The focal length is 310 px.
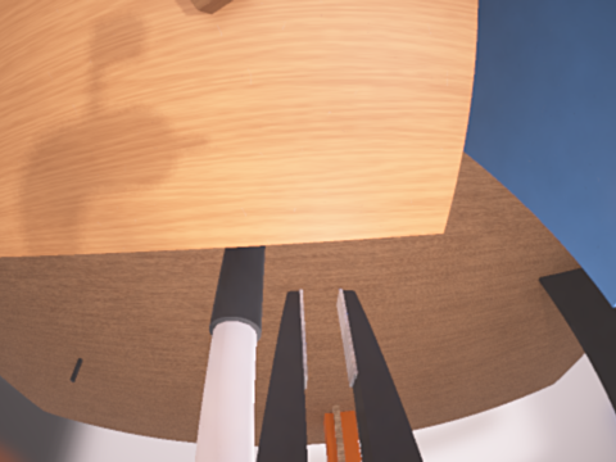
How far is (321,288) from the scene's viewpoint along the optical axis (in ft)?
5.19

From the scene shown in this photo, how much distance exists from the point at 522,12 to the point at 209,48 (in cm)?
57.0

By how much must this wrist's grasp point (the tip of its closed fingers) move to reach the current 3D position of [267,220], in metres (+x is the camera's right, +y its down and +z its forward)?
(-0.056, -0.041, 0.255)

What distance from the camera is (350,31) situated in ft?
0.84

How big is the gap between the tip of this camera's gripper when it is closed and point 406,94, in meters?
0.27

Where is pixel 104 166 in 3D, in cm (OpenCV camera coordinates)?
(-24.8, -8.1, 31.2)

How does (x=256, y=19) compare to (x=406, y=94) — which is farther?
(x=406, y=94)

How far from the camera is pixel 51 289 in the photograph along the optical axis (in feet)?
4.85

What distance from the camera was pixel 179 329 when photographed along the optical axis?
1.73 m

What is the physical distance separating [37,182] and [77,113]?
0.453 feet

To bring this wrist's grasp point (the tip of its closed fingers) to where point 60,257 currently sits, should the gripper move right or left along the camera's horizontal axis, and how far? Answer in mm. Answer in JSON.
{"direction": "left", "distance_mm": 1399}

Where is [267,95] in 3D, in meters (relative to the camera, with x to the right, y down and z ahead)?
(-0.040, -0.139, 0.290)

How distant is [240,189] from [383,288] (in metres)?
1.41

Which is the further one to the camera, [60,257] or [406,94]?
[60,257]

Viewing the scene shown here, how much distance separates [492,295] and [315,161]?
198.3cm

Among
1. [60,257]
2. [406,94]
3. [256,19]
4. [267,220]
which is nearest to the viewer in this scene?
[256,19]

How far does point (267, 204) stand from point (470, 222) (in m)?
1.36

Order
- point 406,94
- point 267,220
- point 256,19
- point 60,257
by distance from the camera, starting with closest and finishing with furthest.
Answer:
point 256,19 → point 406,94 → point 267,220 → point 60,257

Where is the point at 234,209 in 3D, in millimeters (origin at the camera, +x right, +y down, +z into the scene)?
(-90, -26, 367)

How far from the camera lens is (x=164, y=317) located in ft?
5.44

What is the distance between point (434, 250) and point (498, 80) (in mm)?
1094

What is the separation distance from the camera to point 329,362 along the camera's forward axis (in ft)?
6.75

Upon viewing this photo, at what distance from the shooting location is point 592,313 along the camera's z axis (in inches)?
55.88

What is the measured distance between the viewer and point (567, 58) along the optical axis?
1.028ft

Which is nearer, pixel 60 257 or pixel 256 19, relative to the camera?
pixel 256 19

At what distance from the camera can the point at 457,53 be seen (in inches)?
10.66
